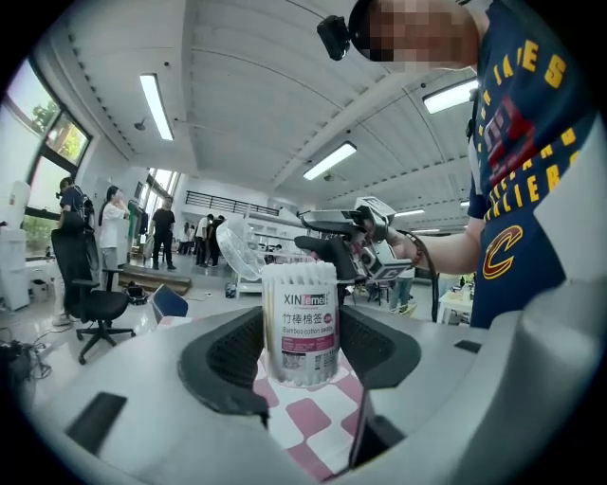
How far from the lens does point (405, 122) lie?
135.5 centimetres

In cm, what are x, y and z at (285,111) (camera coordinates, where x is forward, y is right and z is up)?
(153.7, -21.6, 173.8)

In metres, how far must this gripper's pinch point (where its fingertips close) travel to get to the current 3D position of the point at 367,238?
0.158

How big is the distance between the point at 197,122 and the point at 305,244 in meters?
2.840

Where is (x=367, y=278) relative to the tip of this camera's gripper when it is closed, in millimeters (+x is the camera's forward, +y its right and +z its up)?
(112, 101, -10)

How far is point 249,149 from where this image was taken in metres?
2.387

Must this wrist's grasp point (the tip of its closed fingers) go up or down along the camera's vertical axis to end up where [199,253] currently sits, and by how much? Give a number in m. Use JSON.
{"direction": "down", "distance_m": 0.370}

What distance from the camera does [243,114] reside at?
5.122 ft

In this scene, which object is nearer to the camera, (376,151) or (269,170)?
(376,151)

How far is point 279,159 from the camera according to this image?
270.4cm

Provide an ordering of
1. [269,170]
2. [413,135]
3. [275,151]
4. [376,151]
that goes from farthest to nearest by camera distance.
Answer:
[269,170], [275,151], [376,151], [413,135]

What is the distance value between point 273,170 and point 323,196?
1922 millimetres

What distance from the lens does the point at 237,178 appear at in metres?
3.392

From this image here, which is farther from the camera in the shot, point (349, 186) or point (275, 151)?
point (349, 186)

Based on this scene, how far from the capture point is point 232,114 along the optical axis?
1.536 meters

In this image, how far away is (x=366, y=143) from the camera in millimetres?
1944

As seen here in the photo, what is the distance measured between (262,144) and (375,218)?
277.1 centimetres

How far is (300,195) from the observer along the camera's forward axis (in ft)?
14.063

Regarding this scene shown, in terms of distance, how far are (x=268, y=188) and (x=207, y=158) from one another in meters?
1.735

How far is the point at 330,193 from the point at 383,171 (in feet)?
5.778

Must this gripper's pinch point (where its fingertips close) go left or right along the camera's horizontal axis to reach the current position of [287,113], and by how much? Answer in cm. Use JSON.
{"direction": "left", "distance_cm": 20.1}

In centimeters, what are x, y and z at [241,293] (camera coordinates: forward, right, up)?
(302.2, -138.4, -121.8)

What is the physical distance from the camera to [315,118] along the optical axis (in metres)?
1.634

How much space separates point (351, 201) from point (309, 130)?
271.3 centimetres

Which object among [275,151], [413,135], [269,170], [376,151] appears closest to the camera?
[413,135]

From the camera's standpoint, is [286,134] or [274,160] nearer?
[286,134]

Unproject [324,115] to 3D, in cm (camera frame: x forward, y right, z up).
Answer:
(154.5, 30.5, 167.8)
